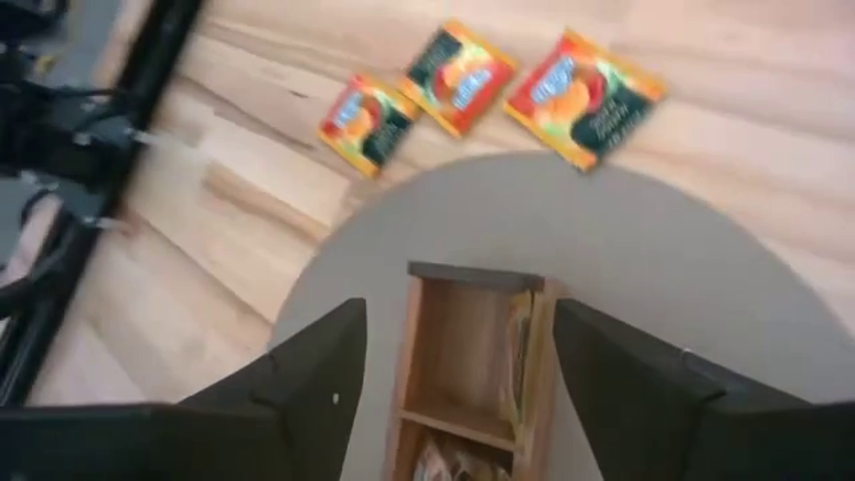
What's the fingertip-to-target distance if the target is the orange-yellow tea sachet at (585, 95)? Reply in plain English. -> The orange-yellow tea sachet at (585, 95) lies roughly 21.0 centimetres from the fingertips.
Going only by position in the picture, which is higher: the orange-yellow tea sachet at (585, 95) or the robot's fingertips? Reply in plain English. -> In the picture, the orange-yellow tea sachet at (585, 95) appears higher than the robot's fingertips.
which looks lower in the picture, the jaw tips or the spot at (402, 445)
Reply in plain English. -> In the picture, the spot at (402, 445) appears lower than the jaw tips.
